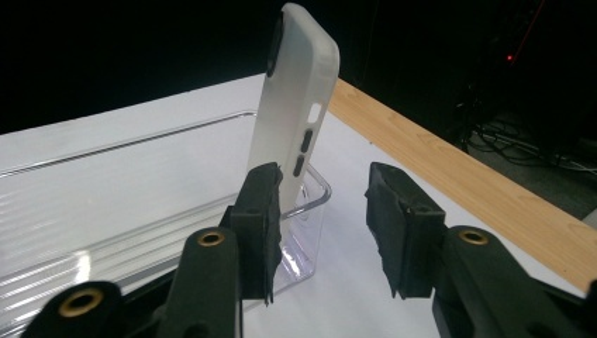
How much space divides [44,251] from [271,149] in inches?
7.17

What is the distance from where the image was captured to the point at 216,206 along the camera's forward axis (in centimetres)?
24.6

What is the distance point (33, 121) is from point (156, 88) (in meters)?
0.257

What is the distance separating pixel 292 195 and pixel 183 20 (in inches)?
28.77

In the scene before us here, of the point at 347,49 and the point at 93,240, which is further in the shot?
the point at 347,49

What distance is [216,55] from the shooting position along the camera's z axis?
31.66 inches

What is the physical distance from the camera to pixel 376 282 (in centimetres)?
20.0

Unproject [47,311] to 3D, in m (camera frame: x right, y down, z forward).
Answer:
(-0.044, 0.025, 0.053)

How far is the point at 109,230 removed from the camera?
22.5 cm

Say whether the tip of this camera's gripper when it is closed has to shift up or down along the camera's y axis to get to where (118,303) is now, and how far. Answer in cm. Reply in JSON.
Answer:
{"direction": "down", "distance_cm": 1.8}

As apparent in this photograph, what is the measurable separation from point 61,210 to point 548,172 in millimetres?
1709

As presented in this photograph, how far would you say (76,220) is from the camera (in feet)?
0.757

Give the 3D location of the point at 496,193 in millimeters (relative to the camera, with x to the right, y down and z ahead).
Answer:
(193, 24, 295)

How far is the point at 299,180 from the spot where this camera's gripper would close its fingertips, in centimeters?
1.6

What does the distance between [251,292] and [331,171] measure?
0.217 meters

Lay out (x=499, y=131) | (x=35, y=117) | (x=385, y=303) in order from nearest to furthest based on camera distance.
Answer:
(x=385, y=303)
(x=35, y=117)
(x=499, y=131)

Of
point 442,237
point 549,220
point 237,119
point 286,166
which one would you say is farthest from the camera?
point 549,220

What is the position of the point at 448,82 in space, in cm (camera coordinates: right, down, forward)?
(62.6, -36.0, 126.6)

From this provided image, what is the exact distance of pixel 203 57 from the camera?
78.6cm

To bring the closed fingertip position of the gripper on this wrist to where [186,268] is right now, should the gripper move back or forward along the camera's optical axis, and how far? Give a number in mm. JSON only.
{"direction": "back", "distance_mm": 53}

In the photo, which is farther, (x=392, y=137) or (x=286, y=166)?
(x=392, y=137)

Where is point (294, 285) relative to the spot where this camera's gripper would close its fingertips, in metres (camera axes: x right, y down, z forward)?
(-0.011, 0.069, 0.085)

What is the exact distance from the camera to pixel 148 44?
0.691 meters

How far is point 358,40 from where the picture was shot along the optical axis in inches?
47.35

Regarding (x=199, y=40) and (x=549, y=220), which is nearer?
(x=549, y=220)

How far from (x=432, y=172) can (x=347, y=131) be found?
9.9 cm

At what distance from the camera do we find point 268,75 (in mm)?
163
